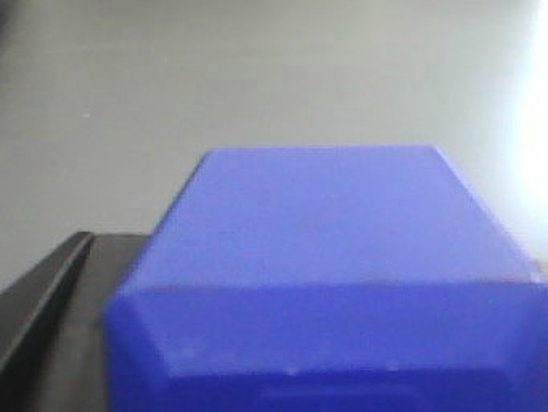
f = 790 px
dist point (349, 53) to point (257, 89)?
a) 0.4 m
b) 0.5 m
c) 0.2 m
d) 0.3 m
a) 0.4 m
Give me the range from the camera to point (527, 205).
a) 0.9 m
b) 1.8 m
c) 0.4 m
b) 1.8 m
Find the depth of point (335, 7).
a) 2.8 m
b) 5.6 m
a) 2.8 m
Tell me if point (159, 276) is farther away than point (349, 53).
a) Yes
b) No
b) No
